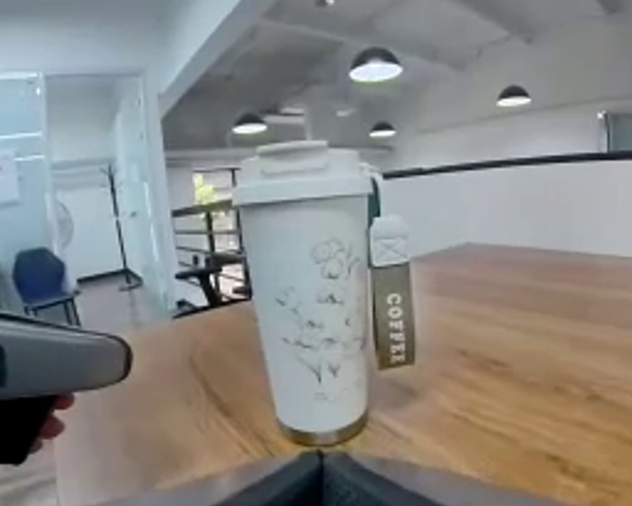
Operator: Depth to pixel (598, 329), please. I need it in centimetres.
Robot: 38.0 cm from the camera.
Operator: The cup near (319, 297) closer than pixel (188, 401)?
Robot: yes
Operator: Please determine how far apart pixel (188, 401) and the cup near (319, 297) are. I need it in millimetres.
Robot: About 194 mm apart.
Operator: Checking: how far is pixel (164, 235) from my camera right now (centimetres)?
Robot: Estimated at 369.8 cm.
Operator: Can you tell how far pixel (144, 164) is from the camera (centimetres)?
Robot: The camera is 361.1 cm from pixel (144, 164).
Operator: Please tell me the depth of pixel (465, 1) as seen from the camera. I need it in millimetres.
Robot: 4427 mm.
